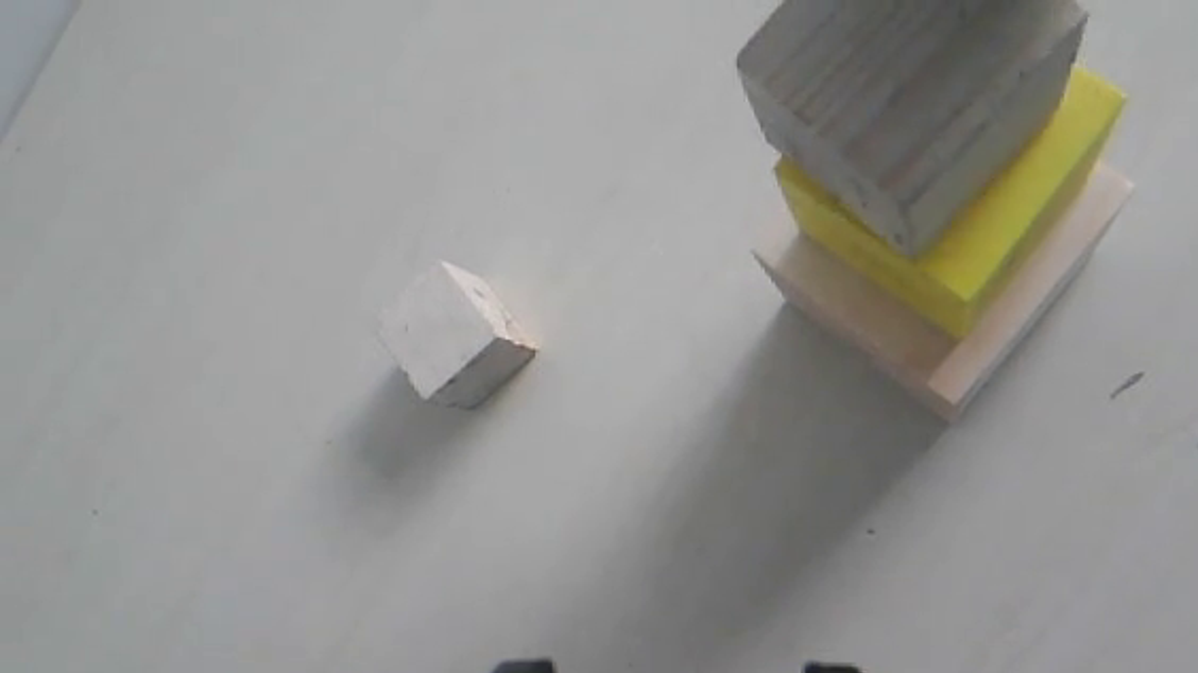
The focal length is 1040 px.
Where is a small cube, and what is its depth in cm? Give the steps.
Position in the image: (451, 334)
Endpoints: (412, 286), (494, 391)
Size in pixels = sqrt((494 - 412)**2 + (391 - 286)**2) = 133 px
Actual size ~ 5.2 cm
Distance = focal length * actual size / size in pixels = 1040 * 5.2 / 133 = 40.7 cm
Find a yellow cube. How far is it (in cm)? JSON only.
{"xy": [950, 285], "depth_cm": 25.3}
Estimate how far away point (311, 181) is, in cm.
45.9
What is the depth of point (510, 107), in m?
0.436
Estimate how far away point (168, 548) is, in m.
0.469
